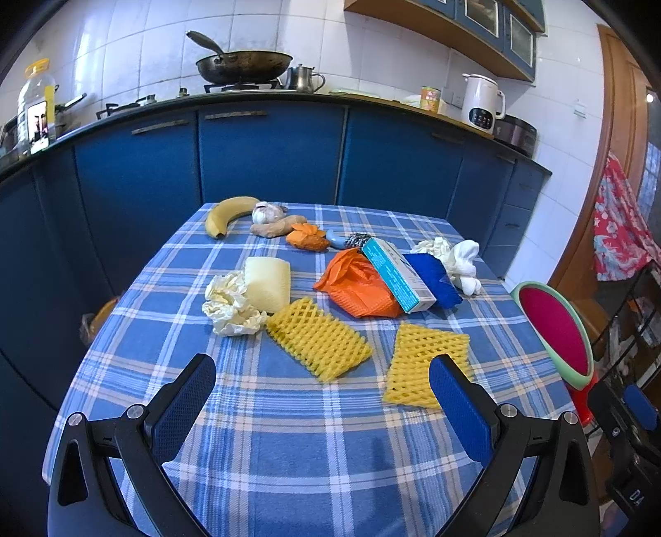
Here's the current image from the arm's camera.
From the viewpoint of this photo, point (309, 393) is 19.3 centimetres away.
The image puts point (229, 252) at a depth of 34.7 centimetres.
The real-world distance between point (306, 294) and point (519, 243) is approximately 153.6 centimetres.
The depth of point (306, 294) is 28.9 centimetres.
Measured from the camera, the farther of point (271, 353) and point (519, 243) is point (519, 243).
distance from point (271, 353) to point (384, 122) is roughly 67.8 centimetres
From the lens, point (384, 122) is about 60.2 centimetres away.
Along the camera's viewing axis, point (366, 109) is 56.7 centimetres out.
